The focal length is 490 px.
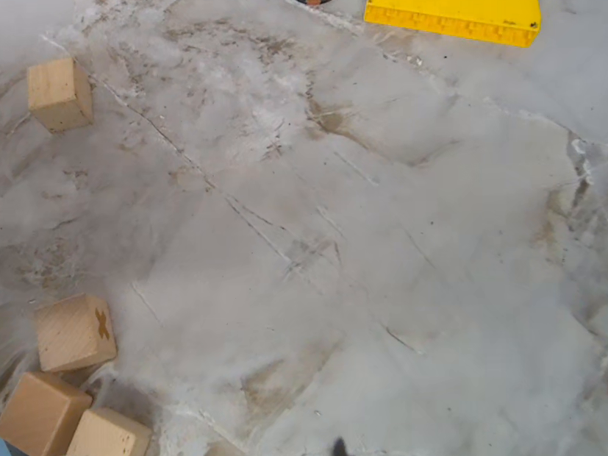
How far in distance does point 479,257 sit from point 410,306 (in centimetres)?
4.4

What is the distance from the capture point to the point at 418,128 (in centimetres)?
30.0

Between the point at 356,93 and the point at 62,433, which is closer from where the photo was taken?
the point at 62,433

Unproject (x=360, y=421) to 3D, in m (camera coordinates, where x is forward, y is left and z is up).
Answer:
(0.258, -0.025, -0.088)

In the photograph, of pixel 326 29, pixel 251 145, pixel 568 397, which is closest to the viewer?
pixel 568 397

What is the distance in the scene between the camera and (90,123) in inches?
11.67

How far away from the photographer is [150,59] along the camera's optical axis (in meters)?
0.310

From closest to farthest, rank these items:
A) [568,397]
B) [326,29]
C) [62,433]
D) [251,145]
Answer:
[62,433] → [568,397] → [251,145] → [326,29]

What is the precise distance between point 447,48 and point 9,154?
0.281 m

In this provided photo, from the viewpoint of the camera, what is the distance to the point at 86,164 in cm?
29.0

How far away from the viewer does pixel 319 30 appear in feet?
1.040

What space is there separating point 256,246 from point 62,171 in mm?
132

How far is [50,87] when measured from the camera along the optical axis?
10.63 inches

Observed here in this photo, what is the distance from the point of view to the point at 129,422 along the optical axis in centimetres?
23.7

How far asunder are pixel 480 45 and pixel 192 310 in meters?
0.223

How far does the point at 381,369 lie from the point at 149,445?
4.89 inches

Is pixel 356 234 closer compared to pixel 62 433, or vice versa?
pixel 62 433

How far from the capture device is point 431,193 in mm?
290

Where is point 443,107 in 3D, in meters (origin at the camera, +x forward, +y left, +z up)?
(0.304, -0.078, 0.066)

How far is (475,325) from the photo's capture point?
271 mm

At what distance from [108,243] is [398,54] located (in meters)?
0.205

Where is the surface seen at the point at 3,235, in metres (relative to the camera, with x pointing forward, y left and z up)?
(0.276, 0.184, -0.005)
